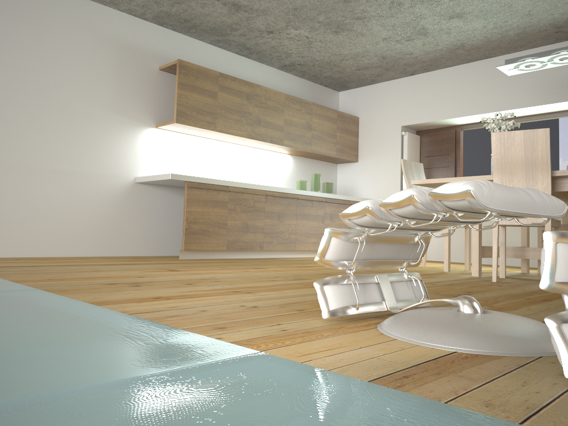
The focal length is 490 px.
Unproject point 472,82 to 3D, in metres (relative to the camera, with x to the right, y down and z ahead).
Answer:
(2.30, -1.41, 6.00)

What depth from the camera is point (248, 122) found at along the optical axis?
18.4 feet

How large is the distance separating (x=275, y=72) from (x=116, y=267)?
3.84m

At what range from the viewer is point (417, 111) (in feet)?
21.3

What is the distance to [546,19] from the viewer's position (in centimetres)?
481

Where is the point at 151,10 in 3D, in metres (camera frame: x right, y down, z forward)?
(-1.31, -1.87, 4.89)

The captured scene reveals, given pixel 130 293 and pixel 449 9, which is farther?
pixel 449 9

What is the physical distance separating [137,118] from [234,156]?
52.0 inches

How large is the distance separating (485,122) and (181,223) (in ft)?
13.1

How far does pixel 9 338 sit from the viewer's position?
1.19 meters

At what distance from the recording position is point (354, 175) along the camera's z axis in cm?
715

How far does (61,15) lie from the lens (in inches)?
178

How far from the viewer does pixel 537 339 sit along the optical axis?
1.25m

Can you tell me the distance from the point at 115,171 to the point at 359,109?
12.3ft

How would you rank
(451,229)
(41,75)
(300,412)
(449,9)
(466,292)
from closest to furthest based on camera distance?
(300,412)
(451,229)
(466,292)
(41,75)
(449,9)

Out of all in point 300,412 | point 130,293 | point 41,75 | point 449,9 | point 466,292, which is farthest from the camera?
point 449,9

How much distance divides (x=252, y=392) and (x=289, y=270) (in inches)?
112

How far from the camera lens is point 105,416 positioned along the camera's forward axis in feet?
2.37

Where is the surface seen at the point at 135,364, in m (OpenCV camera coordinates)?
(-0.30, 0.34, 1.00)

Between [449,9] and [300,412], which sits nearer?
[300,412]

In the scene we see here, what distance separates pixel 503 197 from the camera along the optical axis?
1282 millimetres

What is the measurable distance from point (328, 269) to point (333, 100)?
13.0 feet

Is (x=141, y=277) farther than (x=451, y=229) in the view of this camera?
Yes
